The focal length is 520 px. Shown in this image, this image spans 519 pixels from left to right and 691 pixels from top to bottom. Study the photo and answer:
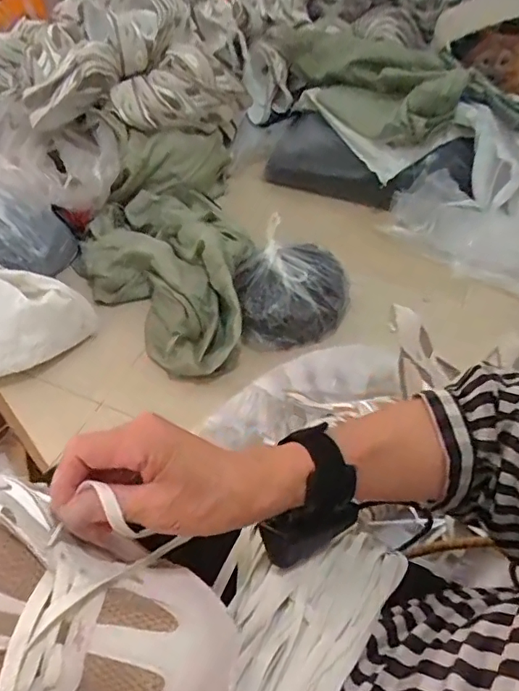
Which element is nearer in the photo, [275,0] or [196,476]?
[196,476]

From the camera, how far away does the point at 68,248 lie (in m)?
1.294

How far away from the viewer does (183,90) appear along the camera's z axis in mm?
1356

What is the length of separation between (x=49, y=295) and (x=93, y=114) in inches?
24.51

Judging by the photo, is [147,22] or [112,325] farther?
[147,22]

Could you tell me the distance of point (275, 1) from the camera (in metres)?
1.834

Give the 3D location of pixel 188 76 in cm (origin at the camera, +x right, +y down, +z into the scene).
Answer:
(-18.9, -71.9, 138.6)

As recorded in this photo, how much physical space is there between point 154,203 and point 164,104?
0.847ft

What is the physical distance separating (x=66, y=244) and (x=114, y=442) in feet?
3.693

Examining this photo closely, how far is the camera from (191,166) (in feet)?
4.767

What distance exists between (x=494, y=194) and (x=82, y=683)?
134.5 cm

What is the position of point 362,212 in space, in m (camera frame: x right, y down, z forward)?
(0.268, -0.345, 1.346)

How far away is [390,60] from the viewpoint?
140.4 cm

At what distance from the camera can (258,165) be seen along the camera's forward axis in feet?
4.865

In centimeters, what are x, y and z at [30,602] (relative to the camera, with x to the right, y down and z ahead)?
(-11.8, 13.3, 26.8)

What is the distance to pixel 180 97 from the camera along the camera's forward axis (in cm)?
135.7

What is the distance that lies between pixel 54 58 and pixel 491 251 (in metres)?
1.273

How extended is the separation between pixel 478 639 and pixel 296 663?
0.112m

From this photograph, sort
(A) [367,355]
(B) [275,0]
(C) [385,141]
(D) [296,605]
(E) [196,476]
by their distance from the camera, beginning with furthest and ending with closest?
(B) [275,0] > (C) [385,141] > (A) [367,355] > (D) [296,605] > (E) [196,476]

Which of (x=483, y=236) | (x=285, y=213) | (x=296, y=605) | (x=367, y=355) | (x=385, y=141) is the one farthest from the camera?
(x=285, y=213)

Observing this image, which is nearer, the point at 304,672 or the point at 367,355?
the point at 304,672

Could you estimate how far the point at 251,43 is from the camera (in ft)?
5.442

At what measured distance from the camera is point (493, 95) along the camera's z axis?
42.93 inches
